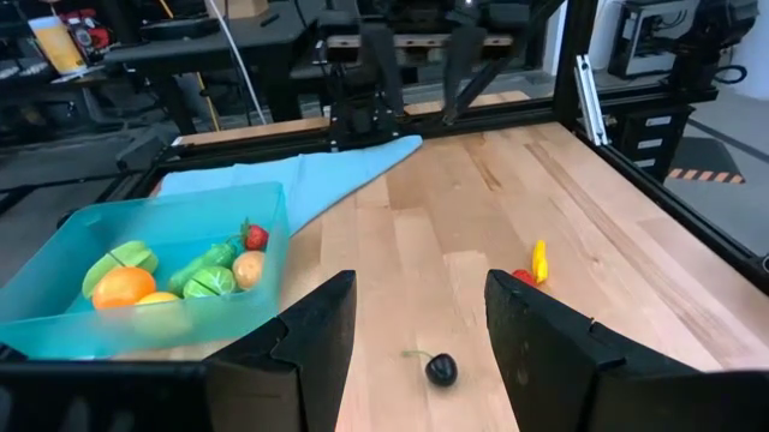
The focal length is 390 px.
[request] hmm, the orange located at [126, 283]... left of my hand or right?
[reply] left
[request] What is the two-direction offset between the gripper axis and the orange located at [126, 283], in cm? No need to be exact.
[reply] left by 27, down by 13
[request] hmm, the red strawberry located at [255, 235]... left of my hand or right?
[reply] left
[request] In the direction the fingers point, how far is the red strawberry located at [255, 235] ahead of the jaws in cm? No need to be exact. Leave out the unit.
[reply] 32
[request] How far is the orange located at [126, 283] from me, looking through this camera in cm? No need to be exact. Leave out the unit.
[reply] 38
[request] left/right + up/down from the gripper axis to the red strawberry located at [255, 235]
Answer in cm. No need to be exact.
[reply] left by 17, down by 12
